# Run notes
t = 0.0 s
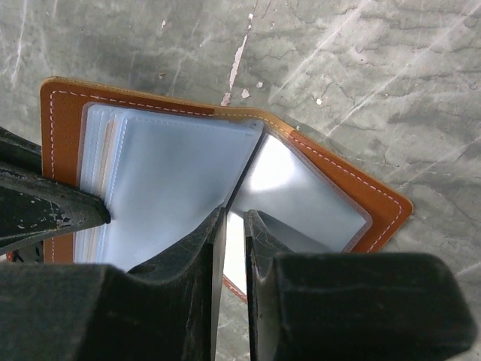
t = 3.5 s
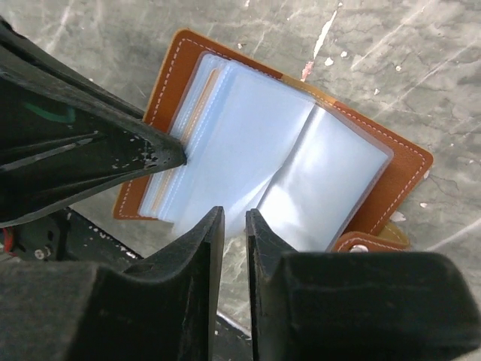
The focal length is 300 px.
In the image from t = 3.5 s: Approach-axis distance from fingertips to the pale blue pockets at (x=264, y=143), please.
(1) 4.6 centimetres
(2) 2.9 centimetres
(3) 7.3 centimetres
2
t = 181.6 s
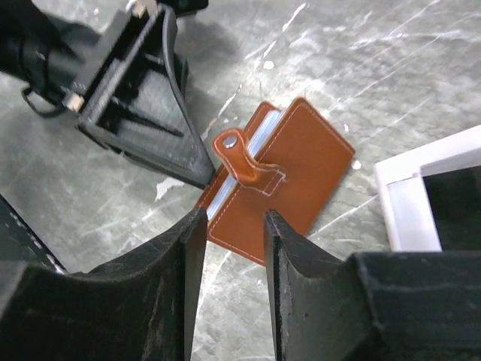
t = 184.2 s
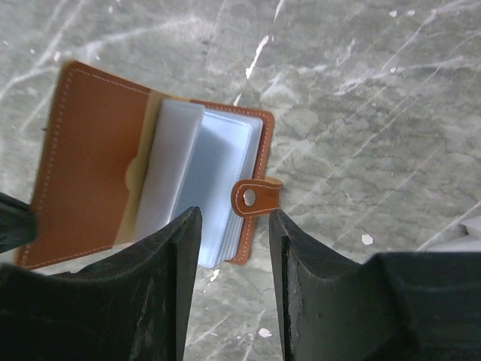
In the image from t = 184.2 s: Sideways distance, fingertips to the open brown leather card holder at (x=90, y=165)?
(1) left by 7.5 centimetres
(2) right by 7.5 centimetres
1
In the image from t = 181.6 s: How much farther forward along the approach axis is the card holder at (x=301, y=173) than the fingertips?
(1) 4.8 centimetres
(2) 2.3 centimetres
1
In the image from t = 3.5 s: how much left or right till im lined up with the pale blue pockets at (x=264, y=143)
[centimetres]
Right by 1.2 centimetres.
